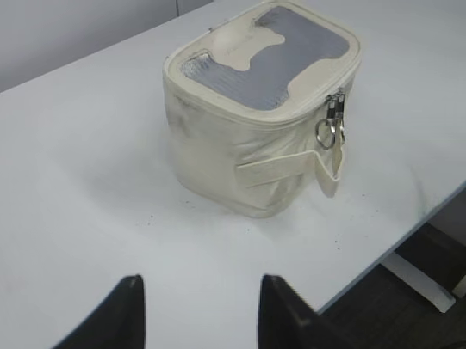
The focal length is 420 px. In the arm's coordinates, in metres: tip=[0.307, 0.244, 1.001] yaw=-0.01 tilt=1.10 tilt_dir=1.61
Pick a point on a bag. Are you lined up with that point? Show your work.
Bag: pixel (234, 155)
Spot straight below the gripper: below the picture
Offset right in the picture ≈ 0.023 m
Offset up in the picture ≈ 0.236 m
Picture right, in the arm's axes = (cos(yaw), sin(yaw)) = (cos(-0.01), sin(-0.01)) = (1.000, -0.010)
Picture up, in the arm's axes = (-sin(yaw), cos(yaw)) = (0.010, 1.000)
Move = offset right × picture right + offset up × picture up = 0.023 × (1.000, -0.010) + 0.236 × (0.010, 1.000) = (0.025, 0.236) m
Goal = tip + move = (0.307, 0.244) + (0.025, 0.236) = (0.332, 0.480) m
Length of the move = √(0.025² + 0.236²) = 0.237 m
Lined up (within 0.02 m)? 0.237 ≥ 0.02, so no
